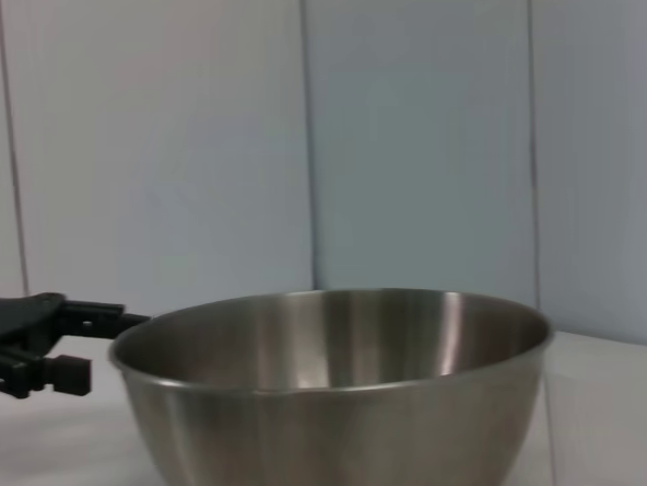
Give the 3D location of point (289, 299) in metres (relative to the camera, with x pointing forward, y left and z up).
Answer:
(0.468, 0.024, -0.040)

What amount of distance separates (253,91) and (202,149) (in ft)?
0.358

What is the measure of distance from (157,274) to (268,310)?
453mm

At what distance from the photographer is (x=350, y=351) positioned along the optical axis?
460 mm

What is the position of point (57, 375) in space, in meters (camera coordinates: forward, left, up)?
(0.393, 0.155, -0.078)

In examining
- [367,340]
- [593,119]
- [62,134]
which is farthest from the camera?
[62,134]

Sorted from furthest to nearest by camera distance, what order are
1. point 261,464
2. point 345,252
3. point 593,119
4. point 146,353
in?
point 345,252
point 593,119
point 146,353
point 261,464

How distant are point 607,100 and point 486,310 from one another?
1.146ft

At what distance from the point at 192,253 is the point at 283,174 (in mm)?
174

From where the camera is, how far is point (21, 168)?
776 mm

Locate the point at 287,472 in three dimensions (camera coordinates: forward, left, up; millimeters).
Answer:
(273, 14, -94)

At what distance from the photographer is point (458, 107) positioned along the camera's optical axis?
784 mm

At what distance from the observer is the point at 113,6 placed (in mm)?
808

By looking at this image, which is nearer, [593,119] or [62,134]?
[593,119]

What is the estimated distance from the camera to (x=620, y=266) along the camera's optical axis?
0.658 metres

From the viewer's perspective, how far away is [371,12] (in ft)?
2.845

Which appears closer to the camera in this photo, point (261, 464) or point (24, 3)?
point (261, 464)

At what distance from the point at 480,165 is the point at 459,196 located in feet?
0.156

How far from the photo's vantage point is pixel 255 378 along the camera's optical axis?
1.456 ft

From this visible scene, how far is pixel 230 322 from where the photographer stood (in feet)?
1.467

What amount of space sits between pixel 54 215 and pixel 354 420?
0.640 metres

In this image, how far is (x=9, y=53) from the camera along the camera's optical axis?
75.6 centimetres

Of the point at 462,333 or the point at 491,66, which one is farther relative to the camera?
the point at 491,66
